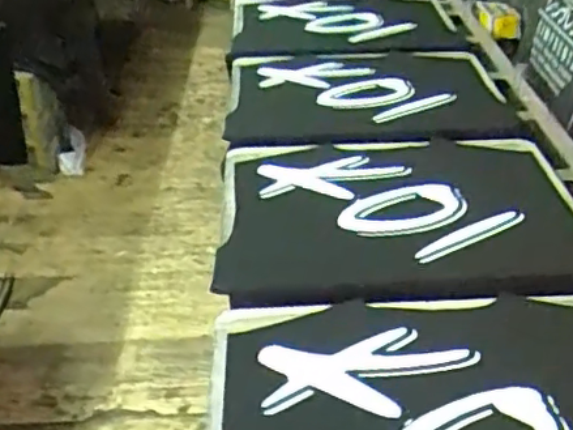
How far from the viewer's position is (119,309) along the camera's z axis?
211.6 cm

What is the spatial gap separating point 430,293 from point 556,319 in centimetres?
16.3

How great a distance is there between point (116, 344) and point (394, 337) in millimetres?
1305

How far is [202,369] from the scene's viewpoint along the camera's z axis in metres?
1.926

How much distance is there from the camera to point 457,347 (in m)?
0.859

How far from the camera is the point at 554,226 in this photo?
1061 mm

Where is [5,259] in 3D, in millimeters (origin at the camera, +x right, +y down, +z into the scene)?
(-881, 140, 2354)

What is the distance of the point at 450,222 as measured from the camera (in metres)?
1.079

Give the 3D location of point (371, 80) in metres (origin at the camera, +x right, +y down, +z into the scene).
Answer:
(0.176, -0.279, 1.510)

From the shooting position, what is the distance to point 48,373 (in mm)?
1932

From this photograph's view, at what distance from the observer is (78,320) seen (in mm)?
2120

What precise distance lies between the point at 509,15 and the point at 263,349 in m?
1.185

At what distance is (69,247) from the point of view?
7.927 ft

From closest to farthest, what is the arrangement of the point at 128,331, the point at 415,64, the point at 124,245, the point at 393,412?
the point at 393,412
the point at 415,64
the point at 128,331
the point at 124,245

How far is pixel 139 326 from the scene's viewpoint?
2097 millimetres

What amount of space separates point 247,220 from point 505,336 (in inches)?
15.58

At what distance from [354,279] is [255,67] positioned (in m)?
0.807

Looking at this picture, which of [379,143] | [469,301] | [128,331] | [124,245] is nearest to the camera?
[469,301]

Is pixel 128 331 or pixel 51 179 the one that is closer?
pixel 128 331

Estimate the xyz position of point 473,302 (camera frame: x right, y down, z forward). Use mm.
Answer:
(240, 112, 926)

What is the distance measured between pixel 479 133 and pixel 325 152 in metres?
0.304

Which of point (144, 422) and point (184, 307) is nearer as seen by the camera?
point (144, 422)
